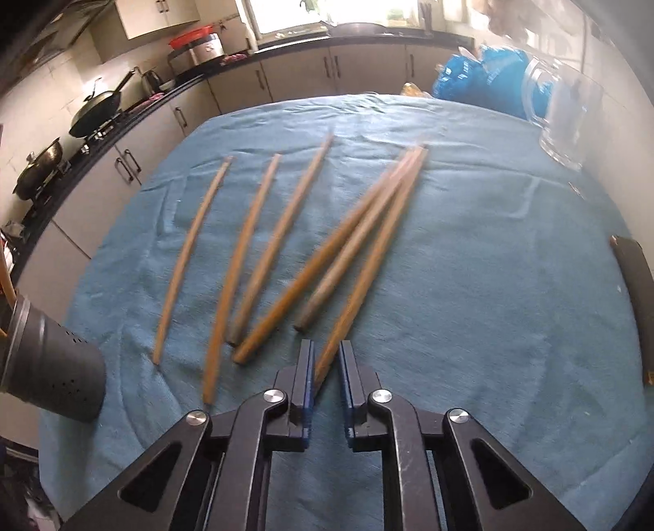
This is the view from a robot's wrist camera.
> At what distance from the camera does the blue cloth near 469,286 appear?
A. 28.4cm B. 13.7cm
B. 13.7cm
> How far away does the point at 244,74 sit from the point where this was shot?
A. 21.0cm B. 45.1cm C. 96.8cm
C. 96.8cm
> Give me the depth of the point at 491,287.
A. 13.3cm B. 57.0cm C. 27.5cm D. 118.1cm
A. 13.3cm
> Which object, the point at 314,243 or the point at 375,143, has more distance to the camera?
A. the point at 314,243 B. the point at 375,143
B. the point at 375,143
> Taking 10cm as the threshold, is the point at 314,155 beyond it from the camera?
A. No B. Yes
B. Yes
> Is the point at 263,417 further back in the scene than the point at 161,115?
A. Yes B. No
B. No
